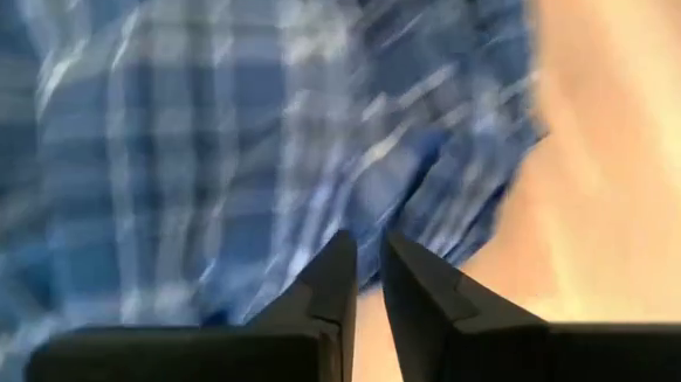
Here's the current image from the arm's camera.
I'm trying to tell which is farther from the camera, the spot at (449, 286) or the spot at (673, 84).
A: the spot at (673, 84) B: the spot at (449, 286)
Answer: A
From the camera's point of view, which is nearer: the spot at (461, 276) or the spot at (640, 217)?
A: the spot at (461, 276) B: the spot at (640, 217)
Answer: A
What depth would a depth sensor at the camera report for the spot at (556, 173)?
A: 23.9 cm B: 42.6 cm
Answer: A
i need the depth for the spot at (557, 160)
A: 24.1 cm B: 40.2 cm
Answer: A
